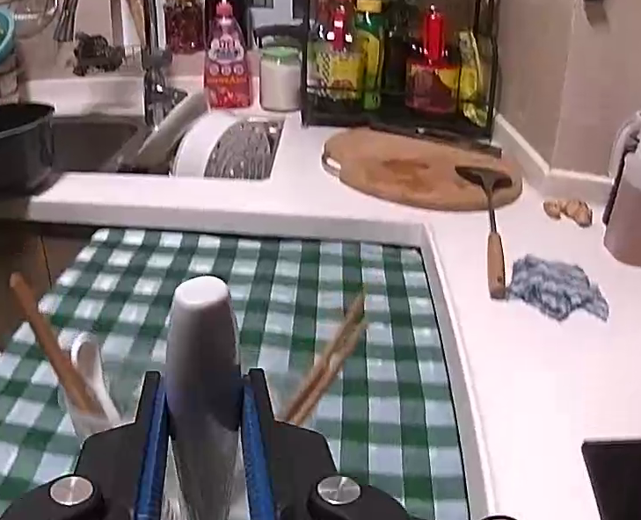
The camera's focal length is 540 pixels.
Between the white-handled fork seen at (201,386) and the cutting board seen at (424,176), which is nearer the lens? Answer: white-handled fork
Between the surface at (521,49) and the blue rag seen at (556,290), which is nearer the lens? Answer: blue rag seen at (556,290)
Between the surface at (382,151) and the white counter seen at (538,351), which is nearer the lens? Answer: white counter seen at (538,351)
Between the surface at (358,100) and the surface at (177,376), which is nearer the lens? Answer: surface at (177,376)
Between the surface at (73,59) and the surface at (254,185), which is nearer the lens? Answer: surface at (254,185)
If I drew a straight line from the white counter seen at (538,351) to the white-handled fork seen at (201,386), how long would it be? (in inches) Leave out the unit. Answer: 19.2
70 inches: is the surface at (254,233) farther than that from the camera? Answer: no
